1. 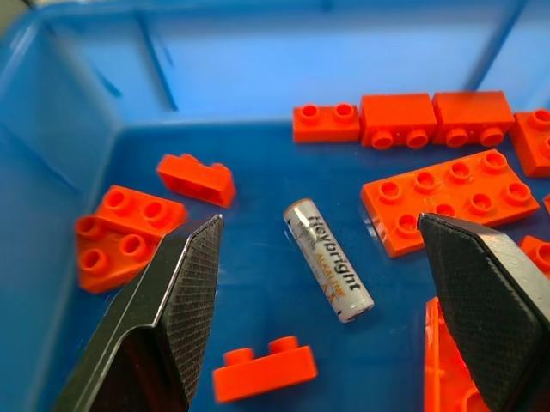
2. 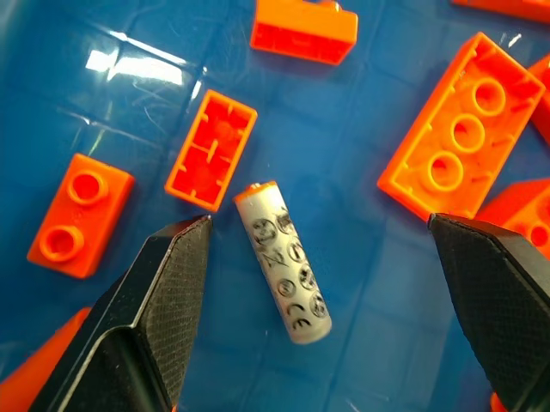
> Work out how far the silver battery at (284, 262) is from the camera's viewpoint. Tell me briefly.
Approximately 10.3 centimetres.
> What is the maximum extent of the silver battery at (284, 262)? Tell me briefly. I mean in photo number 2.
Around 5.2 centimetres long.
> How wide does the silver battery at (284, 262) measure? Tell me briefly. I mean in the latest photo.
Probably around 1.4 centimetres.
